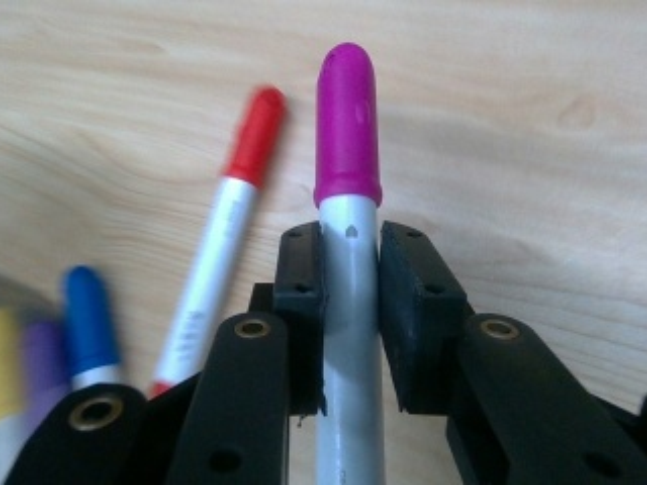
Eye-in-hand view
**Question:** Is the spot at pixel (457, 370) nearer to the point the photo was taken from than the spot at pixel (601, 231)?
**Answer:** Yes

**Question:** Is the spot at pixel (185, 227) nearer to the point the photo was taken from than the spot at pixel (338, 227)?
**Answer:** No

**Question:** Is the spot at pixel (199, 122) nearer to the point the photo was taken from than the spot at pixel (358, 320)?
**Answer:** No

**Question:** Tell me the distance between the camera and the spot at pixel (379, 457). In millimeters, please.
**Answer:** About 90 mm

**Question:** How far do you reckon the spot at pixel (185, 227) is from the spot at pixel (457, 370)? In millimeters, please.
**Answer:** About 148 mm

